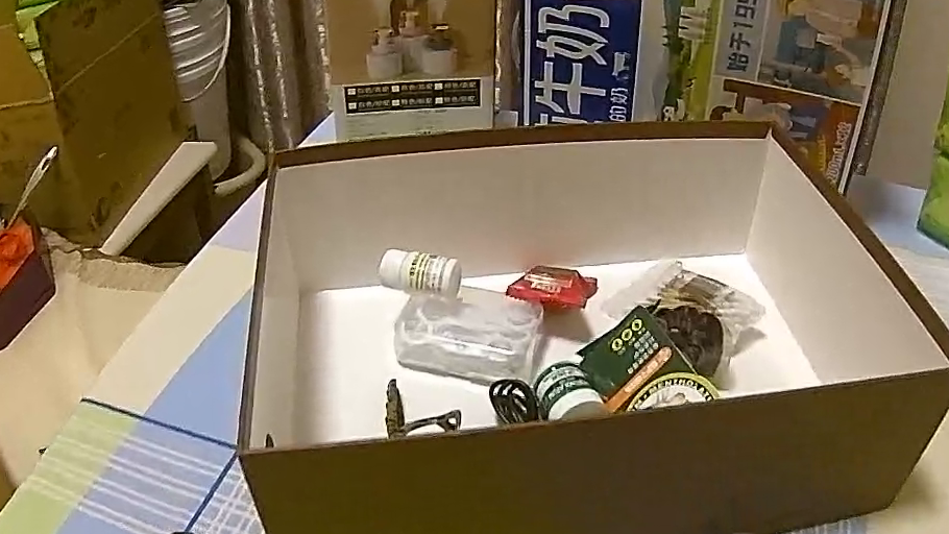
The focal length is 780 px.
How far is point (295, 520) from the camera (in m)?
0.320
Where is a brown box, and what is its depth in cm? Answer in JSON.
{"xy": [823, 419], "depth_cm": 32.1}
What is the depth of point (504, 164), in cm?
48.9
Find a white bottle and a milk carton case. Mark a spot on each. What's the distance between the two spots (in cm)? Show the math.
White bottle: pixel (406, 269), depth ≈ 47.2 cm
Milk carton case: pixel (655, 15), depth ≈ 52.0 cm
Offset across the image ≈ 26.3 cm
Depth offset = 52.0 - 47.2 = 4.8 cm
Distance = √(offset across the image² + depth offset²) = √(26.3² + 4.8²) = 26.7 cm
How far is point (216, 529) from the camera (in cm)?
40.1
